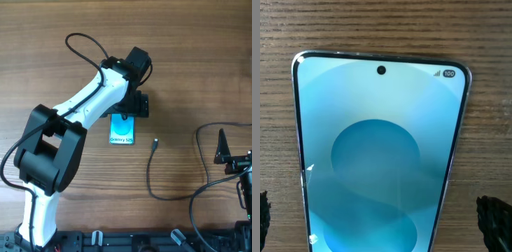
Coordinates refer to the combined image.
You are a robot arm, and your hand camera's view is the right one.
Seen from the hand camera, aiming at the phone at <378, 154> calls for a shift up.
The gripper's remaining advance to be level with the phone at <378, 154> is 2 centimetres.
